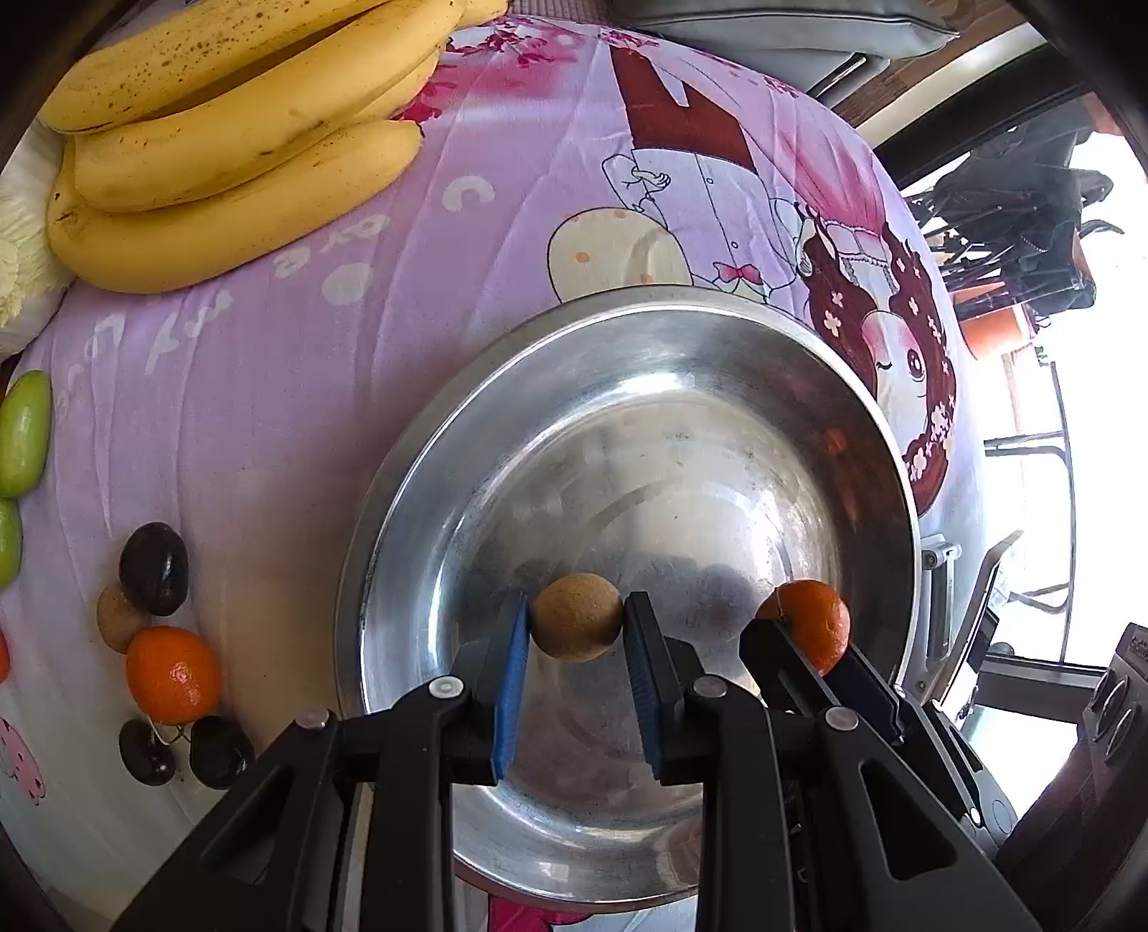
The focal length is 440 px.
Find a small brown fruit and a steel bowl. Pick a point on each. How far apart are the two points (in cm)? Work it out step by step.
Small brown fruit: at (576, 619), depth: about 11.2 cm
Steel bowl: at (847, 402), depth: about 15.4 cm
Offset in the image plane: about 13.3 cm
Depth offset = 15.4 - 11.2 = 4.2 cm
Straight-line distance = sqrt(offset in the image plane^2 + depth offset^2) = sqrt(13.3^2 + 4.2^2) = 13.9 cm
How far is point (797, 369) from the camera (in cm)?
15.1
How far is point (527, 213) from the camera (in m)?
0.147
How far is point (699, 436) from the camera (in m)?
0.164
